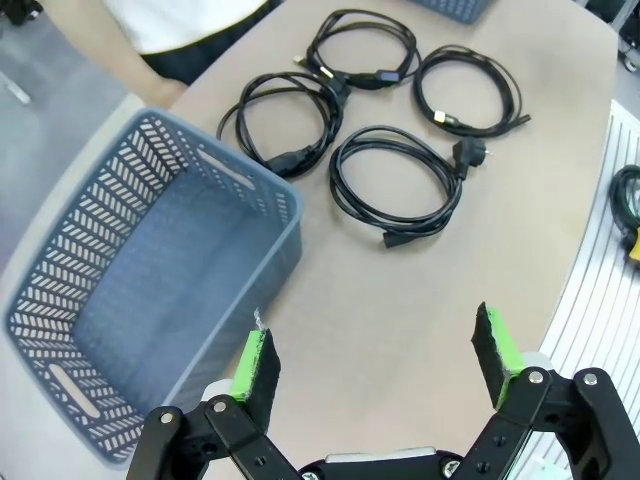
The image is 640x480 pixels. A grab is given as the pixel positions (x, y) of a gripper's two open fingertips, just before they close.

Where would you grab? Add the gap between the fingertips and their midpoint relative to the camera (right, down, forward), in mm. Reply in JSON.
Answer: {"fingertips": [[430, 183], [466, 197]], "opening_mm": 48, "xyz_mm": [156, -68, 424]}

